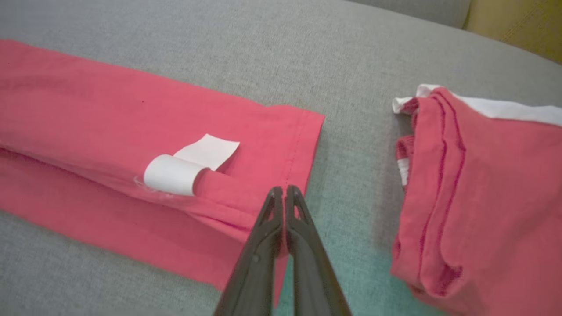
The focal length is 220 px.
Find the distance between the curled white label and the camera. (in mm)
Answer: 108 mm.
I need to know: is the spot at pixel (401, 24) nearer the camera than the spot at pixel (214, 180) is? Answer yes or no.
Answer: No.
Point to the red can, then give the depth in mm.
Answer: Not in frame.
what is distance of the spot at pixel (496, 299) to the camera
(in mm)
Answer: 103 mm.
